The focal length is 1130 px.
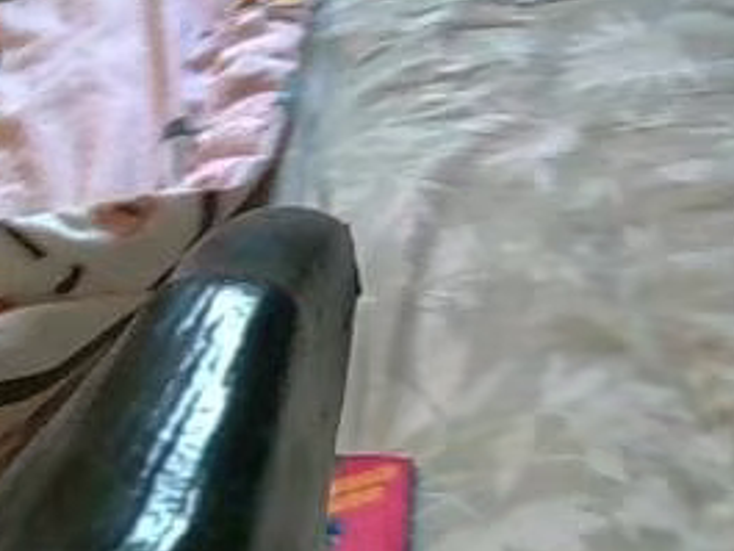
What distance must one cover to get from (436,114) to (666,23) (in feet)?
0.530

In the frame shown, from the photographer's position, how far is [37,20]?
68.9cm

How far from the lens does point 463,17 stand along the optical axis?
68.2cm

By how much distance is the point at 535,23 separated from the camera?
0.670 m

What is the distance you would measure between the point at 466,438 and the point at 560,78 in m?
0.257

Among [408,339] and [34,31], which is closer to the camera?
[408,339]

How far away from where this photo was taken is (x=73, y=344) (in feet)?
1.602

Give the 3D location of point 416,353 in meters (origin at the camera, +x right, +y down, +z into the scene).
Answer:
(0.023, 0.034, 0.495)

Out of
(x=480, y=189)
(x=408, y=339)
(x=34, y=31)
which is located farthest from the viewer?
(x=34, y=31)

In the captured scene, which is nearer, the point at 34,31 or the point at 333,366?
the point at 333,366

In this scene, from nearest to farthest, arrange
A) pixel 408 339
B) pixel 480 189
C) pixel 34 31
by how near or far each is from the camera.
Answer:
pixel 408 339
pixel 480 189
pixel 34 31

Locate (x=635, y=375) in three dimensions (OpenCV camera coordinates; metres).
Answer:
(0.117, 0.044, 0.472)

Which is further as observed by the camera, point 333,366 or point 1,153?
point 1,153

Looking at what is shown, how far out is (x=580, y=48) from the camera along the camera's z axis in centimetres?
64.7

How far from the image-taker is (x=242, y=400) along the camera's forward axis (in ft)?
0.218

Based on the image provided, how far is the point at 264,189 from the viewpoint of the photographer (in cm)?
57.9

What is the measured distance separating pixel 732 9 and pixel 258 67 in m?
0.289

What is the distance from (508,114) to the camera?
2.000 feet

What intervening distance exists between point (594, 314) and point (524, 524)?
11.5 cm

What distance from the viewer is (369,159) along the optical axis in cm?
59.2

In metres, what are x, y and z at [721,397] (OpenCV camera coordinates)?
(0.150, 0.052, 0.456)

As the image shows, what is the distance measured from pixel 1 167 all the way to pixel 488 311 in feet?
0.863

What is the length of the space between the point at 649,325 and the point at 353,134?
0.206 m
